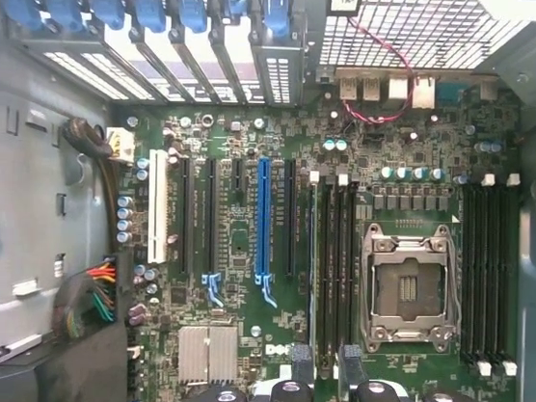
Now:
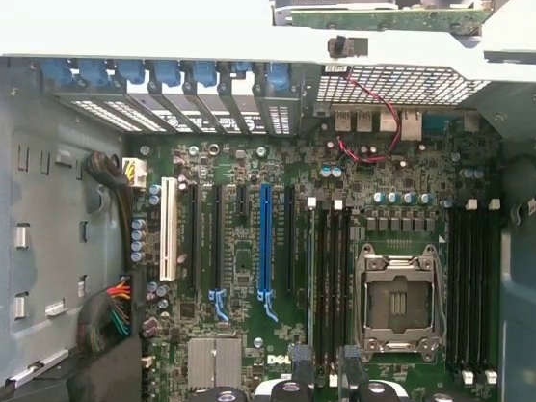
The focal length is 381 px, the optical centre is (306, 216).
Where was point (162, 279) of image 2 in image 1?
[150, 261]
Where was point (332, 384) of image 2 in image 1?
[336, 376]
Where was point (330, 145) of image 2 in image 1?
[334, 115]
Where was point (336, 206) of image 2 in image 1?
[341, 182]
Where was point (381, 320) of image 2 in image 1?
[389, 307]
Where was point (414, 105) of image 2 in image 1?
[426, 69]
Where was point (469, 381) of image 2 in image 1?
[486, 372]
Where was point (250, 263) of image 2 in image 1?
[246, 245]
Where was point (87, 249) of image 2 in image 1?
[65, 225]
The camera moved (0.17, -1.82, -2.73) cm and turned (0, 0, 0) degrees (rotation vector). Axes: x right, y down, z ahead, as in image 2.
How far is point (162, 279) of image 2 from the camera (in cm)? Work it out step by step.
Same point in image 1: (150, 261)
Lens distortion: small
With the camera's turn undone = (150, 261) rotated by (0, 0, 0) degrees = (150, 261)
Parallax in y = 261 - 279 = -18 px
Pixels from centre = 261 - 216 = 45 px
Depth = (focal length · move down - pixels from centre · move ahead) / parallax = (381 · (-1.82) - 45 · (-2.73)) / (-18) = (-693.42 - (-122.85)) / (-18) = -570.57 / (-18) = 31.7 cm
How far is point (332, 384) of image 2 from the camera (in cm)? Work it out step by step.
Same point in image 1: (336, 376)
Lens distortion: small
With the camera's turn undone = (336, 376) rotated by (0, 0, 0) degrees = (336, 376)
Parallax in y = 376 - 384 = -8 px, too small to triangulate
Estimated depth ≈ 31.9 cm
